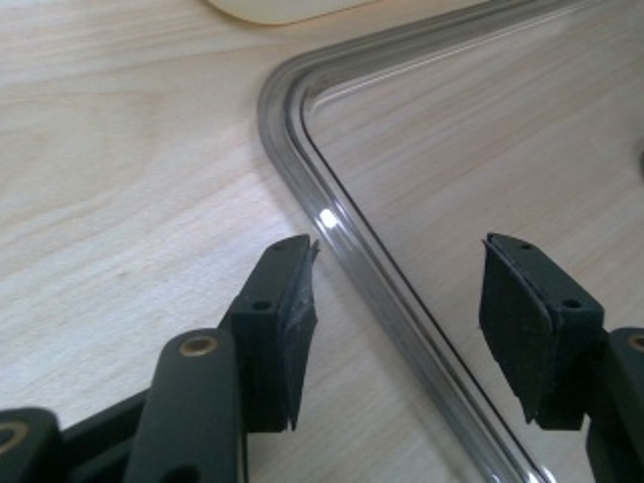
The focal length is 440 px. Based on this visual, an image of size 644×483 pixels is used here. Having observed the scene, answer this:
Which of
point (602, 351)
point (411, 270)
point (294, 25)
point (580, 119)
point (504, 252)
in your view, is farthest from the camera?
point (580, 119)

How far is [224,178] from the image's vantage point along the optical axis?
0.410 ft

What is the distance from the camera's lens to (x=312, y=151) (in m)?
0.14

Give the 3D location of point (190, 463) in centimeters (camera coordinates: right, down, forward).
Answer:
(-1.4, 2.3, 4.7)

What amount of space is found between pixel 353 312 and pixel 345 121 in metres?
0.06

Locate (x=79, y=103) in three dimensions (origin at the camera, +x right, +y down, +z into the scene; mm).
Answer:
(-65, -37, 123)

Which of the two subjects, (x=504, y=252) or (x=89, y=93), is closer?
(x=504, y=252)

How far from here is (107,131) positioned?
12.2 cm

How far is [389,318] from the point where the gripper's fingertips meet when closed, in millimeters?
17

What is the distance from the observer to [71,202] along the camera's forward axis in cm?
11.3

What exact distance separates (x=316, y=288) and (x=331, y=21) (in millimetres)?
99

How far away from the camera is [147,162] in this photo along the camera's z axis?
0.399 feet

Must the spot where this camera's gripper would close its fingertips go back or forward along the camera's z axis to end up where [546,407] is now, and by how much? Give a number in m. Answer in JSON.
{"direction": "back", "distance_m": 0.043}

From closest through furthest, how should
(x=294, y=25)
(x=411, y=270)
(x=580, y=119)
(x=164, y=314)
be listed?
1. (x=164, y=314)
2. (x=411, y=270)
3. (x=294, y=25)
4. (x=580, y=119)

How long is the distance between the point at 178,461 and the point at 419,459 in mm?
82

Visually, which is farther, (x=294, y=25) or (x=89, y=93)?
(x=294, y=25)

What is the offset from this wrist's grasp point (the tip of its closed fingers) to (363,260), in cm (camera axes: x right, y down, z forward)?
(-0.6, -0.2, 1.4)

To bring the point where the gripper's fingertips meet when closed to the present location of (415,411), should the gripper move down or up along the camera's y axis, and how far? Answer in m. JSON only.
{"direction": "down", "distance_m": 0.038}

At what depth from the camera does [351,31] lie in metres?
0.16

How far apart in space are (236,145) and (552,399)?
4.04 inches

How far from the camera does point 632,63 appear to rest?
0.20 meters

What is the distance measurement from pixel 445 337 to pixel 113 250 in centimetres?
9.1

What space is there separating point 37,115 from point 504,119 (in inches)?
5.90

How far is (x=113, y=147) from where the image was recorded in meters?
0.12

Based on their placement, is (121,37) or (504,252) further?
(121,37)

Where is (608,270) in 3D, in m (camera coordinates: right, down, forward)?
(0.103, 0.010, 0.148)

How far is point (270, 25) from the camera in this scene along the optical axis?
0.485 feet
